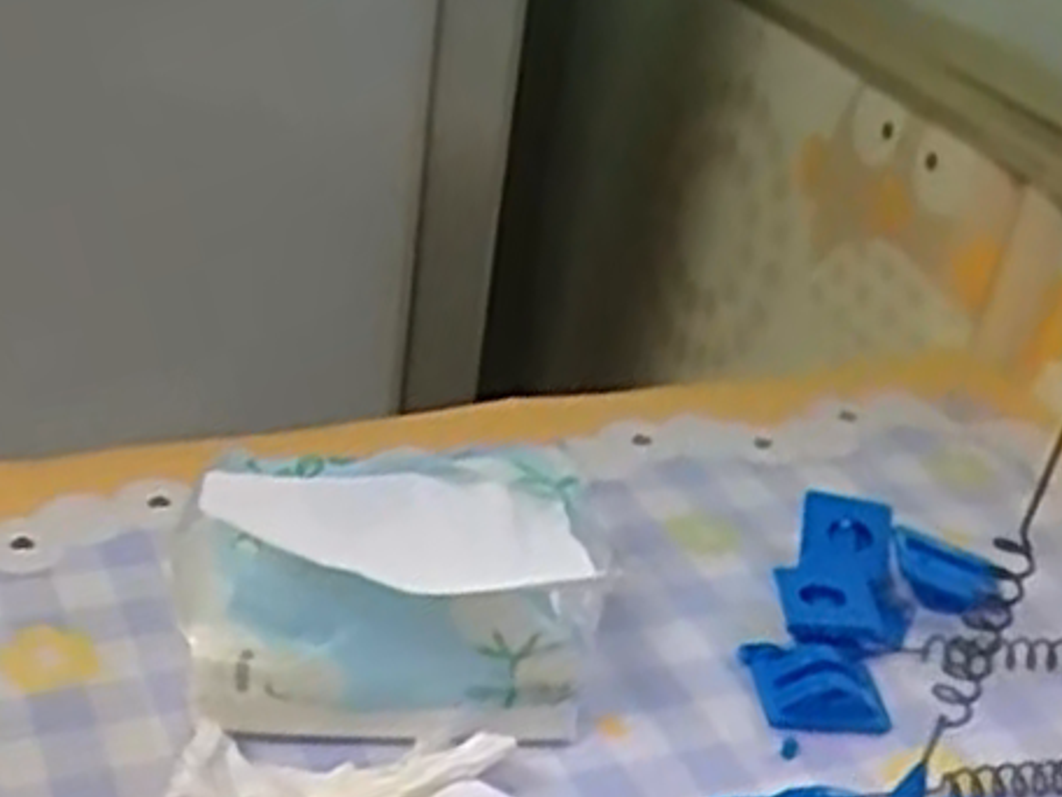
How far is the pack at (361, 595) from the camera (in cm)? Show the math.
Edge pixels: (172, 593), (604, 593)
Physical span ≈ 14.3 cm
Apparent span = 604 - 172 = 432 px
Focal length ≈ 1520 px
Depth = focal length × physical span / apparent span = 1520 × 14.3 / 432 = 50.3 cm
